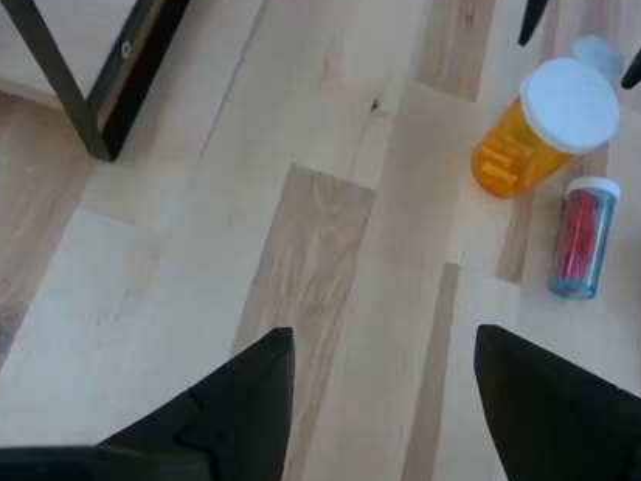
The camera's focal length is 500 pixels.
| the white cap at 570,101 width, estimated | 4.5 centimeters |
